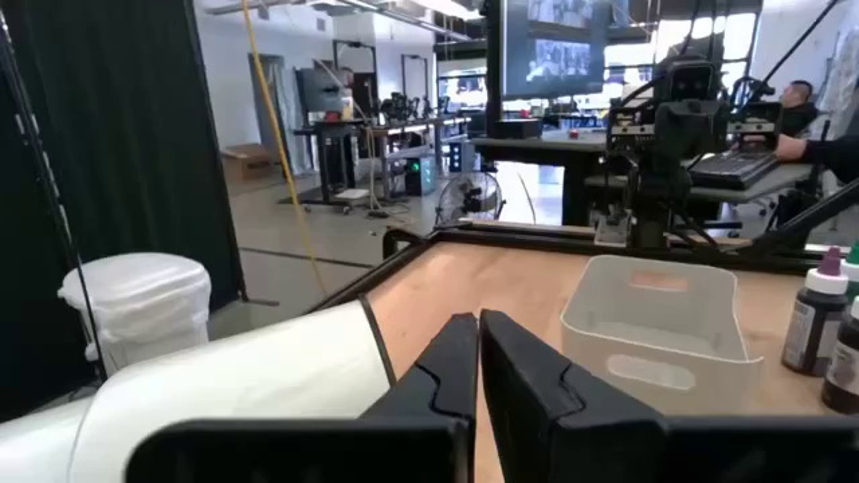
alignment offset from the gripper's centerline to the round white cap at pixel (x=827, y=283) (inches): 13.0 to the right, 4.0 down
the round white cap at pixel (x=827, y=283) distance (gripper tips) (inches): 16.7
